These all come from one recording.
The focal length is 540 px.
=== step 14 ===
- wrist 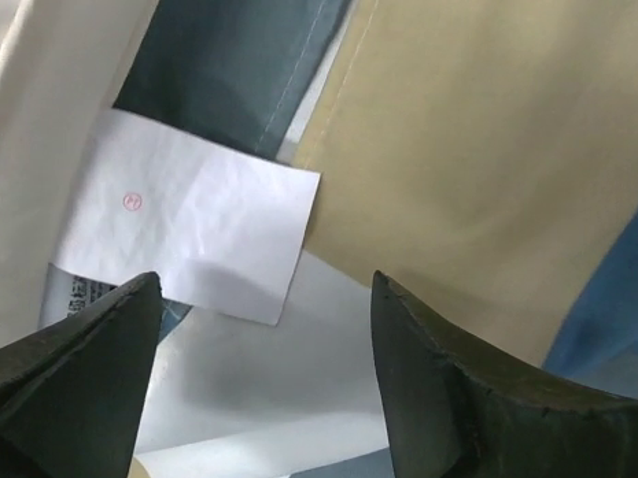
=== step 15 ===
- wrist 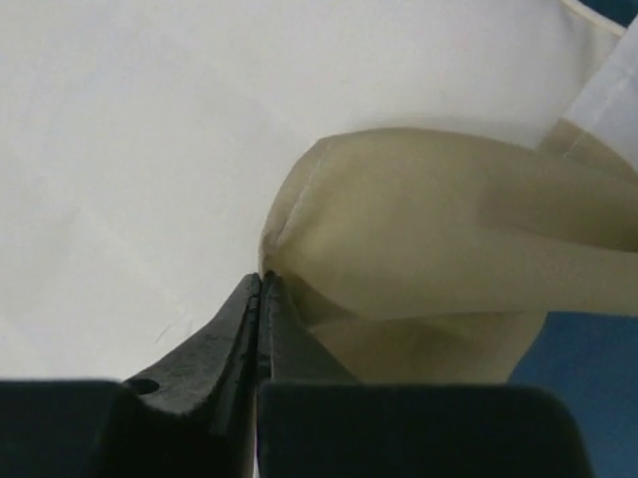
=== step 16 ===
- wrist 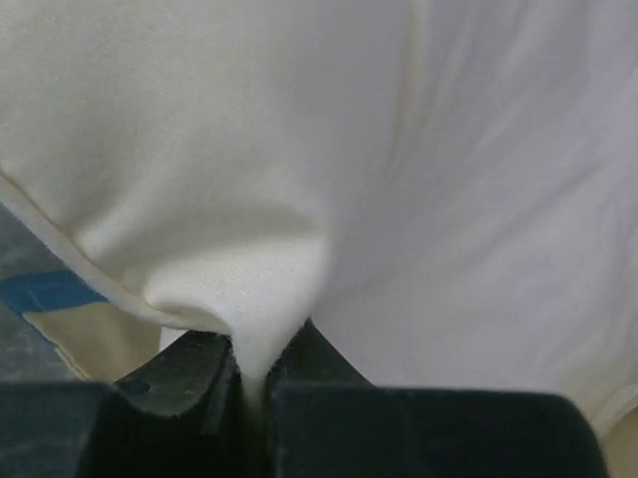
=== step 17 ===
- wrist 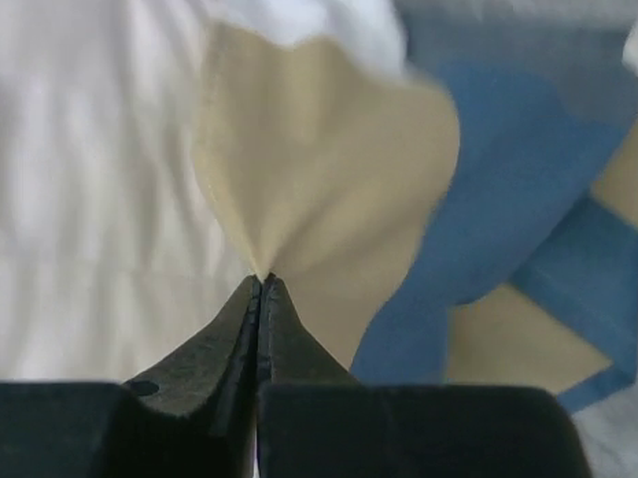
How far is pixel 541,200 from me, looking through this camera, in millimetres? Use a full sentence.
The range from the camera to pixel 541,200 is 327 millimetres.
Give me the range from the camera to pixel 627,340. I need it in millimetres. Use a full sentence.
The estimated depth of pixel 627,340 from the camera is 371 millimetres.
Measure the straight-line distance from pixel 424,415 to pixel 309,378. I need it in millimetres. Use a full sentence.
The actual distance between pixel 424,415 and pixel 309,378 is close to 48 millimetres.
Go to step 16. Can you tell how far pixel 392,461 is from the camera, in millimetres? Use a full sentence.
The camera's distance to pixel 392,461 comes out to 32 millimetres.
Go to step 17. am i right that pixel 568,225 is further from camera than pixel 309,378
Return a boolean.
true
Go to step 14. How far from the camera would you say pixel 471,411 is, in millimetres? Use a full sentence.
The z-distance from the camera to pixel 471,411 is 73 millimetres.
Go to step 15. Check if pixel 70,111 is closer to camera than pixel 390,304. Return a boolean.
false
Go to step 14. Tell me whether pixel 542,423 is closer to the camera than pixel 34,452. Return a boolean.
true
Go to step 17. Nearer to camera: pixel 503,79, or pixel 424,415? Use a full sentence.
In the depth comparison of pixel 503,79 and pixel 424,415, the closer one is pixel 424,415.
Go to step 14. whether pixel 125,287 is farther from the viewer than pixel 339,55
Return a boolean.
false
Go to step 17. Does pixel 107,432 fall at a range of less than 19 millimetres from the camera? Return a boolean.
false
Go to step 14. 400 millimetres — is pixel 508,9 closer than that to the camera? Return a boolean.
true
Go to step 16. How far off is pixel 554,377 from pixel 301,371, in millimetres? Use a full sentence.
Measured point to point, pixel 301,371 and pixel 554,377 are 224 millimetres apart.
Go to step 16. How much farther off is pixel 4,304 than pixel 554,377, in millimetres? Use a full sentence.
From the viewpoint, pixel 4,304 is farther than pixel 554,377 by approximately 211 millimetres.
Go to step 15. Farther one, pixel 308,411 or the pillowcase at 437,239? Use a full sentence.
Of pixel 308,411 and the pillowcase at 437,239, the one farther from the camera is the pillowcase at 437,239.
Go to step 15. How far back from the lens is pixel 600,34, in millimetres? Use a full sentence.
The distance between the lens and pixel 600,34 is 158 millimetres.
